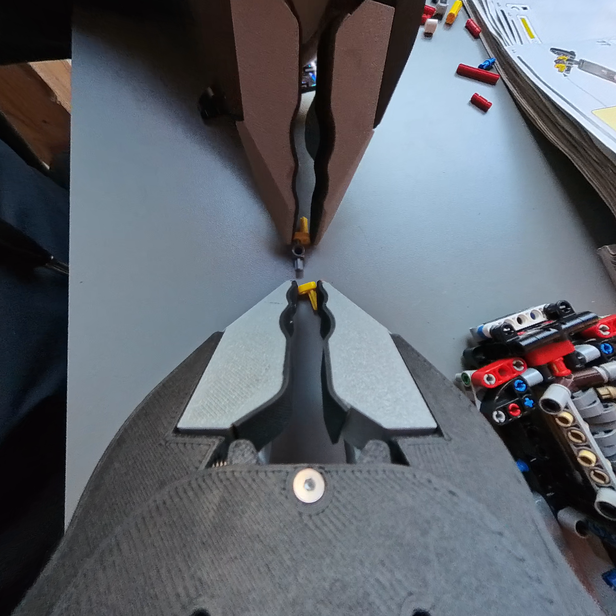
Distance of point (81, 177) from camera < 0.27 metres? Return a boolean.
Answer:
true
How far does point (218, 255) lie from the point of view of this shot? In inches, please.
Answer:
approx. 6.3 inches
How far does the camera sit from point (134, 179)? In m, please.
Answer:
approx. 0.171 metres
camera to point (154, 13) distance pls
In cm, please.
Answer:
approx. 20.8 centimetres
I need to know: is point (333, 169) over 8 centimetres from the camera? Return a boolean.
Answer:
true
